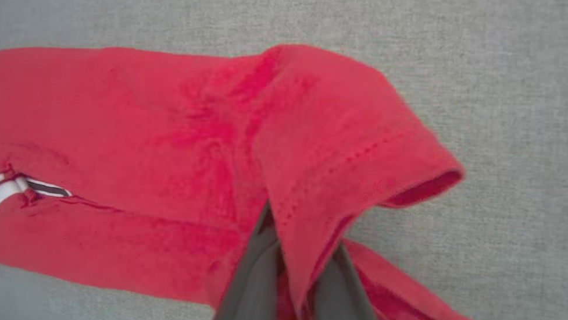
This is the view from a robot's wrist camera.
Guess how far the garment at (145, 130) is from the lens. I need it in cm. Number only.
17.8

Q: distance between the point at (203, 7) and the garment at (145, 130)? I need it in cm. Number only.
8.4

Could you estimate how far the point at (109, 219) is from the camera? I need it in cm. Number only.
18.7

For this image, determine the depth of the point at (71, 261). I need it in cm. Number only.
19.0

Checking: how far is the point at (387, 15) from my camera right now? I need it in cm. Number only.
15.0

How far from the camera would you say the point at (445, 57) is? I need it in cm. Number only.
14.2

